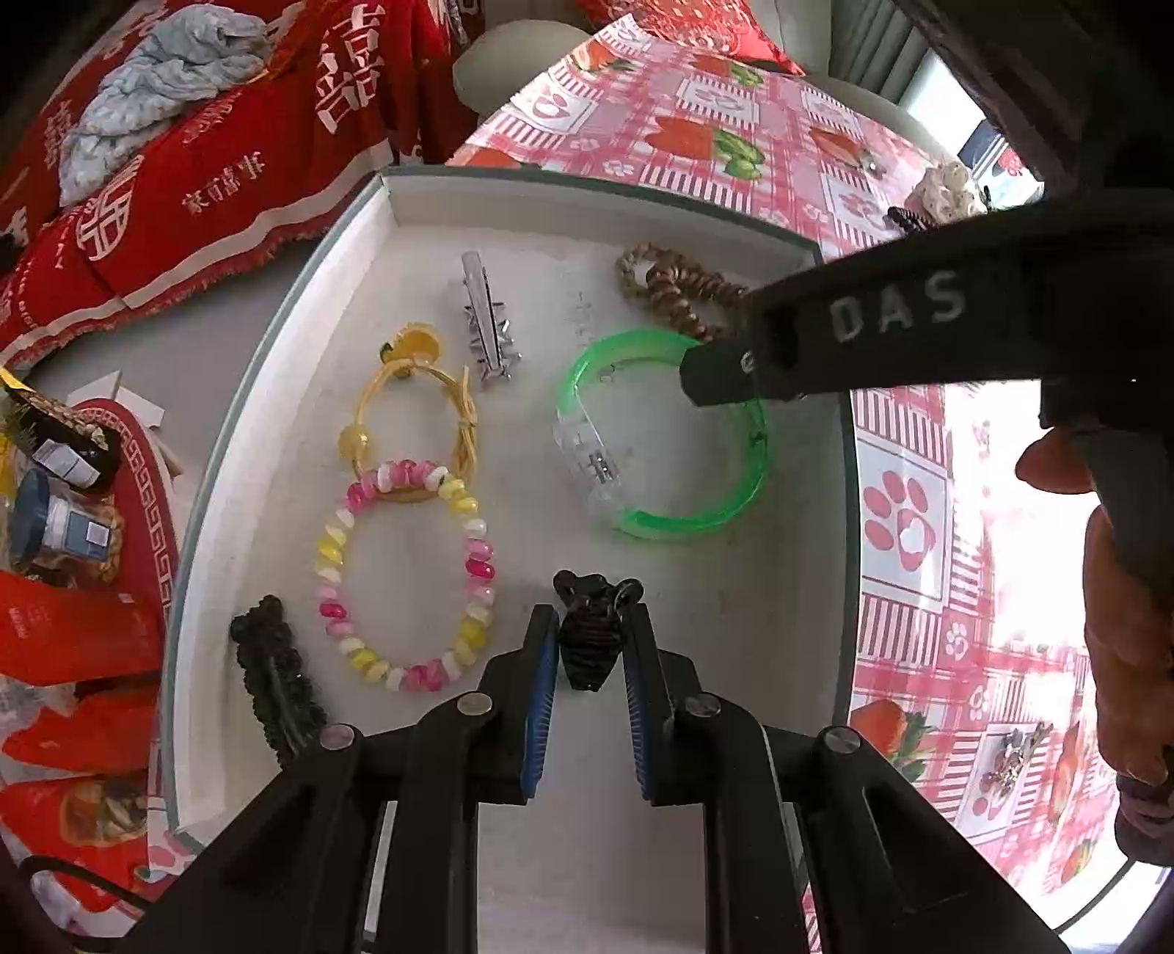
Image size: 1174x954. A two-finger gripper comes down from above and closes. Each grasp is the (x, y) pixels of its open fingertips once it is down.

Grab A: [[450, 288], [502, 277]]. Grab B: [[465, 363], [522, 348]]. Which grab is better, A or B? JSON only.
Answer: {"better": "A", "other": "slips"}

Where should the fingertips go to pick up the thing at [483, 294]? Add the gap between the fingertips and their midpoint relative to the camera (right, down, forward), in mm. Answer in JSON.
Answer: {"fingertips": [[442, 288], [513, 280]], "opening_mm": 30, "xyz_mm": [-47, -90, 168]}

